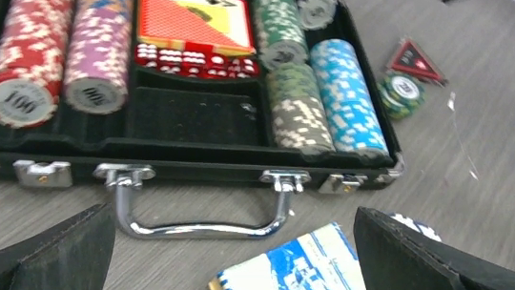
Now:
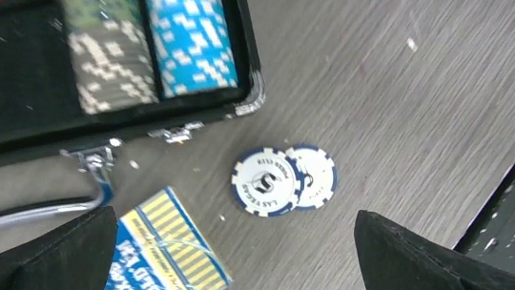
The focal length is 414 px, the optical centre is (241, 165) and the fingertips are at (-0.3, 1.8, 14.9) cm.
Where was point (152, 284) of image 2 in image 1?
out of view
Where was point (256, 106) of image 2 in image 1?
[400, 173]
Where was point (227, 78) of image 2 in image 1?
[385, 149]
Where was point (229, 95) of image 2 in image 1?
[387, 160]
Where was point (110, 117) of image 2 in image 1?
[310, 152]
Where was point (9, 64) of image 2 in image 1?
[206, 120]
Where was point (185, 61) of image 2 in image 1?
[363, 130]
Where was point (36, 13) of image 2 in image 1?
[232, 97]
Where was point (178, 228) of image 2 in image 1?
[344, 254]
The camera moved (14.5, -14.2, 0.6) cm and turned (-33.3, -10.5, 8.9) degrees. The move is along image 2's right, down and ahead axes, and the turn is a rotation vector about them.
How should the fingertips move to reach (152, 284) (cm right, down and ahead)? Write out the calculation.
Match in image 1: out of view, so can't triangulate
Depth ~ 22.6 cm
Right of the camera = (x - centre x) * depth / focal length = (152 - 241) * 22.6 / 414 = -4.9 cm
Down from the camera = (y - centre y) * depth / focal length = (284 - 165) * 22.6 / 414 = 6.5 cm
From the fingertips = (right, down, depth) - fingertips = (-4.9, 6.5, 22.6) - (-0.3, 1.8, 14.9) = (-4.6, 4.7, 7.7) cm
Is that point where the fingertips would close? no
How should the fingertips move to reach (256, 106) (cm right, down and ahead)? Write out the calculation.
Match in image 1: (400, 173)
Lens distortion: small
Corrected for the turn = (400, 173) rotated by (33.3, 10.5, -8.9) degrees = (520, -155)
Parallax in x = 520 - 256 = 264 px
Pixels from centre = 520 - 241 = 279 px
Depth = (focal length * move right - pixels from centre * move ahead) / parallax = (414 * 14.5 - 279 * 0.6) / 264 = (6003 - 167.4) / 264 = 5835.6 / 264 = 22.1 cm
Right of the camera = (x - centre x) * depth / focal length = (256 - 241) * 22.1 / 414 = 0.8 cm
Down from the camera = (y - centre y) * depth / focal length = (106 - 165) * 22.1 / 414 = -3.1 cm
From the fingertips = (right, down, depth) - fingertips = (0.8, -3.1, 22.1) - (-0.3, 1.8, 14.9) = (1.1, -4.9, 7.2) cm
Is that point where the fingertips would close? no
